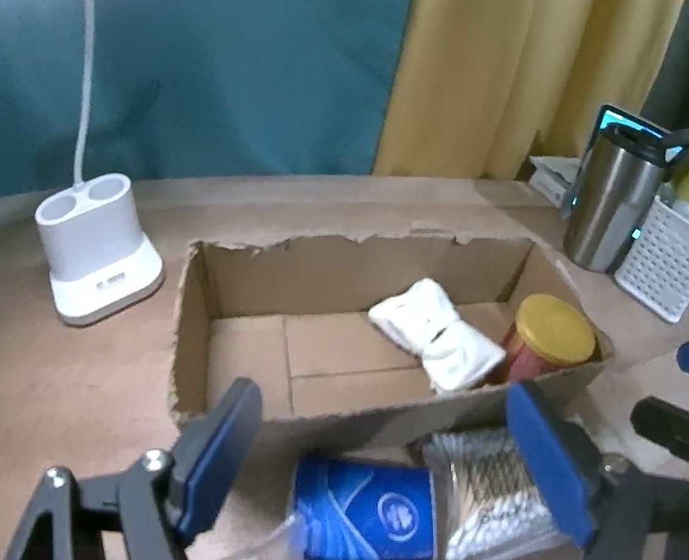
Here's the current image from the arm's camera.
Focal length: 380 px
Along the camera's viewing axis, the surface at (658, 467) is 187 mm out.
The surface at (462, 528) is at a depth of 154 mm.
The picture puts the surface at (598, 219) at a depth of 335 mm.
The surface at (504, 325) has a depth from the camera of 288 mm.
